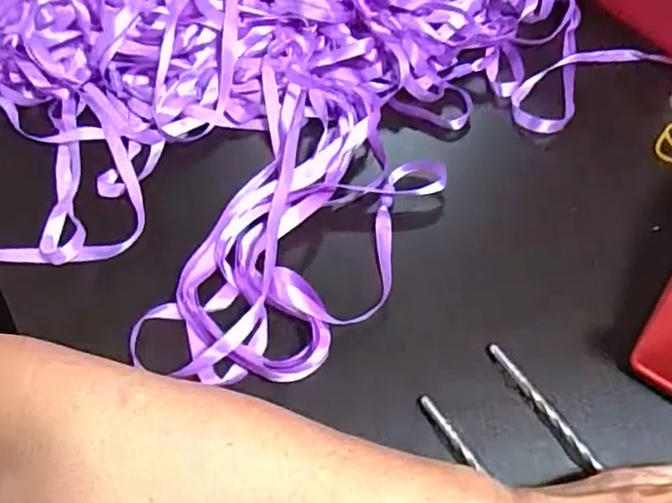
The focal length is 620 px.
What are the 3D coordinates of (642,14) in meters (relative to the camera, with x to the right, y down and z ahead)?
(0.298, -0.233, 0.609)

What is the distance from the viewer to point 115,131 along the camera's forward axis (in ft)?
1.433

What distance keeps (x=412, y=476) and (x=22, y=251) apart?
0.900 feet

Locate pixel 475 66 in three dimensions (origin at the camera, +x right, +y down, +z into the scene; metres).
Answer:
(0.108, -0.146, 0.484)

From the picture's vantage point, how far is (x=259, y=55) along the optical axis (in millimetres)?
451

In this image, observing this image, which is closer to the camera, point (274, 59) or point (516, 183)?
point (274, 59)

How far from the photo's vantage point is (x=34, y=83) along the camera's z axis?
0.447 m

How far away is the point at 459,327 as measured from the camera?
0.594 meters

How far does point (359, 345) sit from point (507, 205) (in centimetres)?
20.4

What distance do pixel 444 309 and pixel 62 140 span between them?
35.9cm

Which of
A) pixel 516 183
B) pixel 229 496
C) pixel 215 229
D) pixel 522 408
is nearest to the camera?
pixel 229 496

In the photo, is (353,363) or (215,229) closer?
(215,229)

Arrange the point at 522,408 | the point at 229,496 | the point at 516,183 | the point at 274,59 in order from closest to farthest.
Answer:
the point at 229,496
the point at 274,59
the point at 516,183
the point at 522,408

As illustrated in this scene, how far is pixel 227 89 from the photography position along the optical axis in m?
0.446

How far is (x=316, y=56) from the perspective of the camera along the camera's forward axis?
462mm

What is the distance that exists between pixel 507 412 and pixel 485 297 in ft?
0.377

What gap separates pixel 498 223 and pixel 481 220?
0.046 feet

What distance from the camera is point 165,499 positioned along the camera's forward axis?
0.267 m

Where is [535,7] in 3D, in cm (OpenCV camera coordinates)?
(16.2, -20.2, 50.6)

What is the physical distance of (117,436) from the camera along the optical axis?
268 millimetres

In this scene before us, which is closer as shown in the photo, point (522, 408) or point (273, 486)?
point (273, 486)

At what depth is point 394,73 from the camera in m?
0.462

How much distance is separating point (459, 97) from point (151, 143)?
0.748 ft
